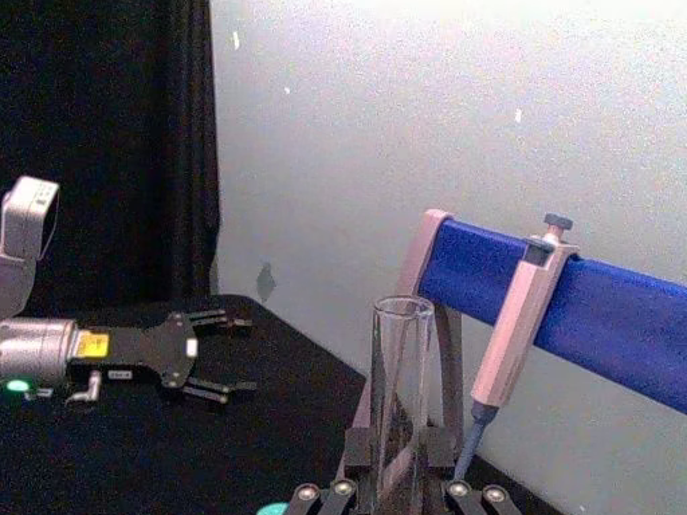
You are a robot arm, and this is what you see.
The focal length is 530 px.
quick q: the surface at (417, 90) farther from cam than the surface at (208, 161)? No
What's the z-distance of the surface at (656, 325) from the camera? 11.8 inches
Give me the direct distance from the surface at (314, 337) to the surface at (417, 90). 16.2 inches
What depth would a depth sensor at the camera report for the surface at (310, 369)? 28.7 inches
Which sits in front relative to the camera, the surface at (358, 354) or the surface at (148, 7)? The surface at (358, 354)
